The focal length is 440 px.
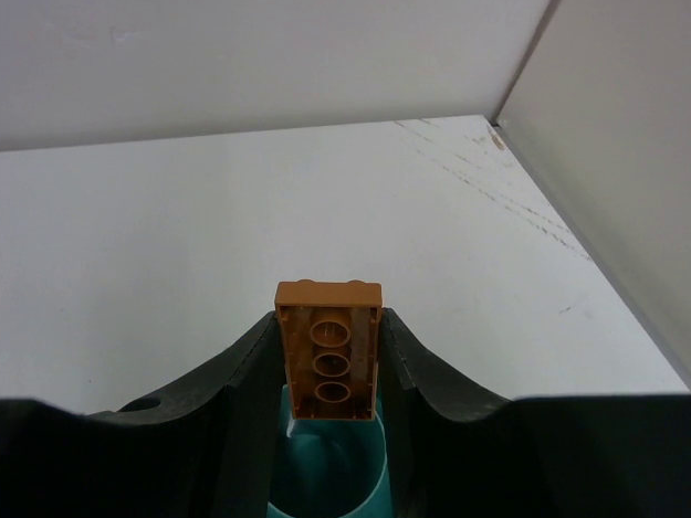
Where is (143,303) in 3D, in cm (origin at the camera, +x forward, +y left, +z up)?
(34.9, 16.2, -3.5)

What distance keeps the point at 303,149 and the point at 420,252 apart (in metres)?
0.177

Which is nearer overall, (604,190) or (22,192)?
(22,192)

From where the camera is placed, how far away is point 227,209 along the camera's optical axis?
1.374 feet

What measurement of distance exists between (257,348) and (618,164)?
1.452ft

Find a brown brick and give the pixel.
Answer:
(327,327)

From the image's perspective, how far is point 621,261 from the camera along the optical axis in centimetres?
43.6

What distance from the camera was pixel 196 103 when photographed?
1.499 feet

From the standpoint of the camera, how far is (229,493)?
0.076 m

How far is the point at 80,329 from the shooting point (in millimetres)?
329

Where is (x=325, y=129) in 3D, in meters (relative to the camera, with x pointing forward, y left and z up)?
(0.507, 0.023, 0.150)

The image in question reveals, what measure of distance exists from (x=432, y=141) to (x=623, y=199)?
210 mm

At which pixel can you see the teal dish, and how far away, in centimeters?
[324,490], 26.4 centimeters

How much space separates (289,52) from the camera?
1.447 feet

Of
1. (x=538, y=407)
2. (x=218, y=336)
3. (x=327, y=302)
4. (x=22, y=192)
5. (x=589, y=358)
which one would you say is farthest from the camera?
(x=22, y=192)

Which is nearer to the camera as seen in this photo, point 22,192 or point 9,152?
point 22,192

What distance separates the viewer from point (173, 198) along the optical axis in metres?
0.419

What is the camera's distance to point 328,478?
26.6cm

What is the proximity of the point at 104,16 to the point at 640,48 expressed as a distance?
1.534 feet
